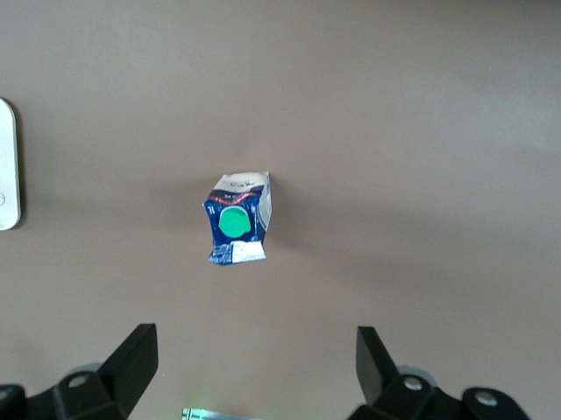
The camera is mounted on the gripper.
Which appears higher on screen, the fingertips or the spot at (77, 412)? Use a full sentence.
In the image, the fingertips appear higher than the spot at (77, 412).
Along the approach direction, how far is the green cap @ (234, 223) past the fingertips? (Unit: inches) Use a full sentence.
Only counting the approach direction, the green cap @ (234, 223) is forward of the fingertip plane by 8.5 in.
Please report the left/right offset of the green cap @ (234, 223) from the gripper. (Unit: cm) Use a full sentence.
The sideways correction needed to align the end effector with the green cap @ (234, 223) is 4.0 cm left.
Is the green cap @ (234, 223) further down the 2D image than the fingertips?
No.
